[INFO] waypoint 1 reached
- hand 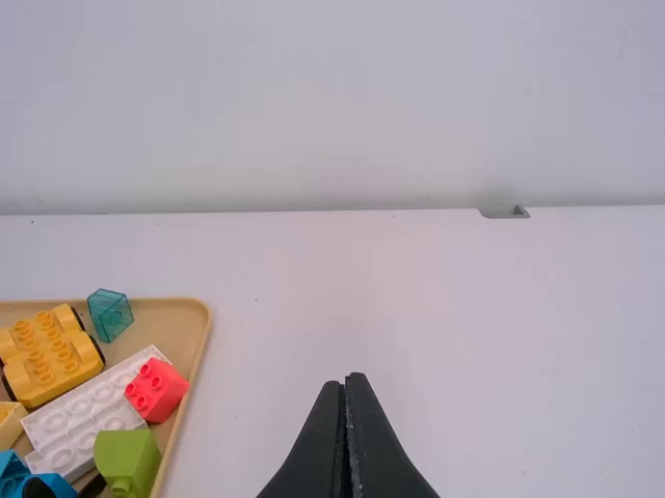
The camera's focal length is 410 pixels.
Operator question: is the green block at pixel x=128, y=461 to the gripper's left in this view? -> yes
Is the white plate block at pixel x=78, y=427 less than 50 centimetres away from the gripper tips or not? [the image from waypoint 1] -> yes
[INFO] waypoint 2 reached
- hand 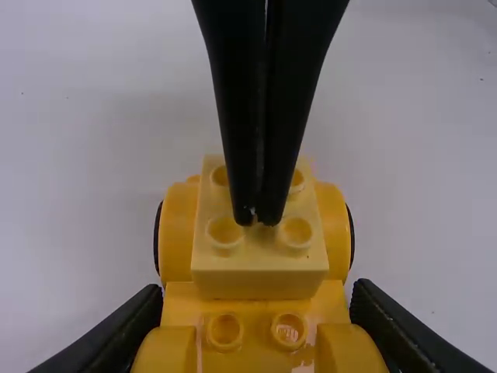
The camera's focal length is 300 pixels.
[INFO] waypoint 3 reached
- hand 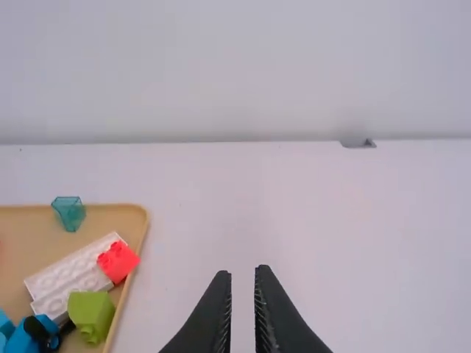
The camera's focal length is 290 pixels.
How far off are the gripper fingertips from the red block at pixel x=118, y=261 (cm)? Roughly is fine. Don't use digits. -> twenty-four centimetres
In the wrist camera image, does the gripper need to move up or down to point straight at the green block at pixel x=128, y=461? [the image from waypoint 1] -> down
